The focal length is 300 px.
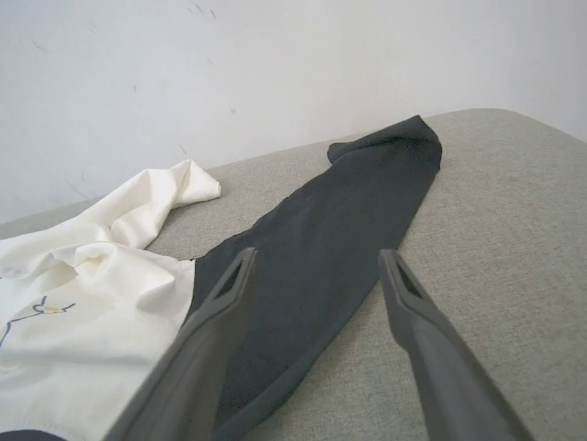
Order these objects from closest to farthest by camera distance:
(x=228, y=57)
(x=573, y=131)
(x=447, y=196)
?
(x=447, y=196)
(x=228, y=57)
(x=573, y=131)

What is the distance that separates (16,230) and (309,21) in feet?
1.819

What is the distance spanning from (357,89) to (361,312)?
0.475 metres

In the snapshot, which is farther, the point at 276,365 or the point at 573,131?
the point at 573,131

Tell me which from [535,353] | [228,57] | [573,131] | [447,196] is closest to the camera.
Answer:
[535,353]

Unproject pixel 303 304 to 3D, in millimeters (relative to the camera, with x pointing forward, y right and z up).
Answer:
(203, 7, -57)

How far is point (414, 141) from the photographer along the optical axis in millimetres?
289

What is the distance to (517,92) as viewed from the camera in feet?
1.791

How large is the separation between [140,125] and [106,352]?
0.525 meters

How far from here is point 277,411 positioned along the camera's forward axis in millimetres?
165

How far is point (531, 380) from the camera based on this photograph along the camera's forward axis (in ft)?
0.462

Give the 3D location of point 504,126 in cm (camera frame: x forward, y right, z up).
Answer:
(35.9, 26.9, 12.0)

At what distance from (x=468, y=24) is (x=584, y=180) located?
0.387 m

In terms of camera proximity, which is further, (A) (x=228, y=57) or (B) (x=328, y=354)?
(A) (x=228, y=57)

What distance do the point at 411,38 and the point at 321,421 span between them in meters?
0.572

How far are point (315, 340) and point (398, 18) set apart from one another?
531 mm

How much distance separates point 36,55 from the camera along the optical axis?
523 mm

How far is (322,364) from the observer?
0.575 ft

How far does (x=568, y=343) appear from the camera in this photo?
0.147 meters

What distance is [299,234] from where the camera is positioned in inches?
10.02

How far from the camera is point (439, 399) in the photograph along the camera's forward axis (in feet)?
0.203

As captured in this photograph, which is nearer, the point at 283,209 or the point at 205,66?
the point at 283,209

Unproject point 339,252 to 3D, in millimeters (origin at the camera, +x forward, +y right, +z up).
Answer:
(229, 35, -24)
